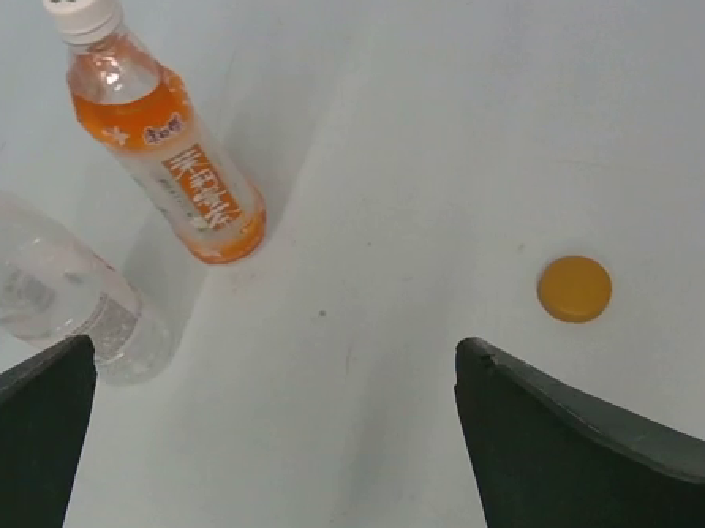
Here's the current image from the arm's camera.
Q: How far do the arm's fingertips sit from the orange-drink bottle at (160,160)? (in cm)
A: 19.5 cm
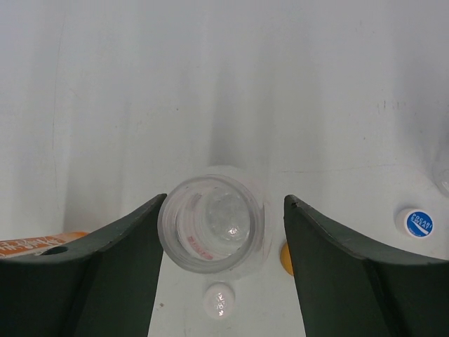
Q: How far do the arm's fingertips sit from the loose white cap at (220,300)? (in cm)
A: 17.9 cm
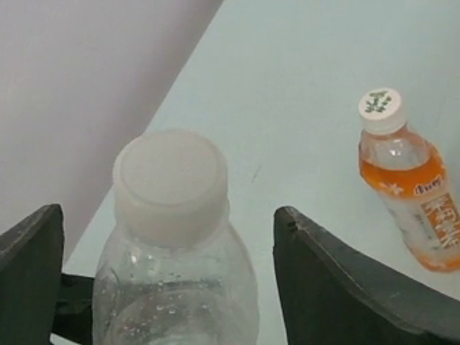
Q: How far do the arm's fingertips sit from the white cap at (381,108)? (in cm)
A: 26.2 cm
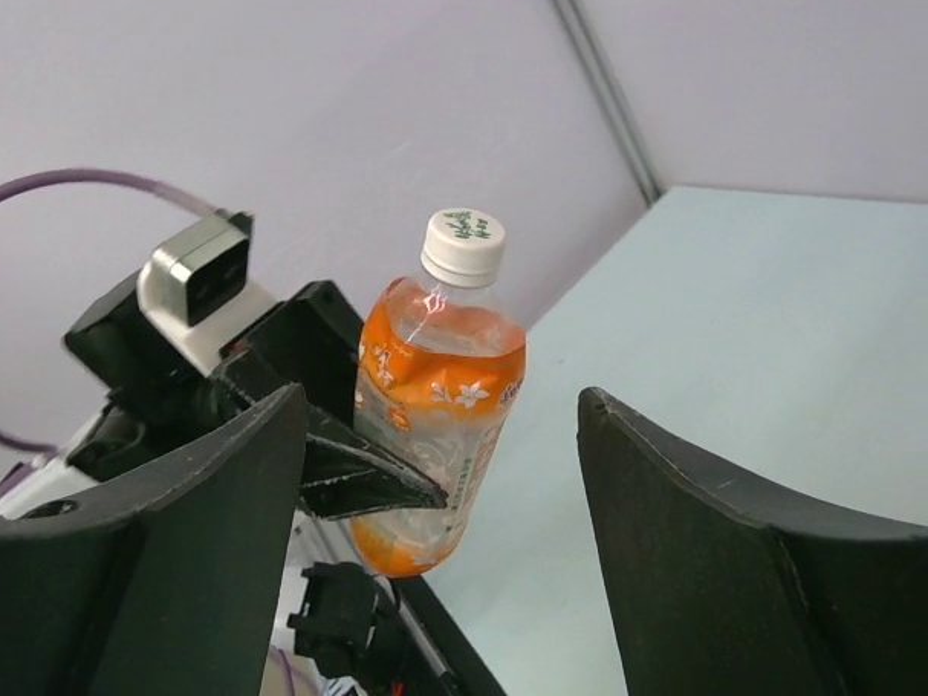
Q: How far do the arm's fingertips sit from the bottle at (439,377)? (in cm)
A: 8.0 cm
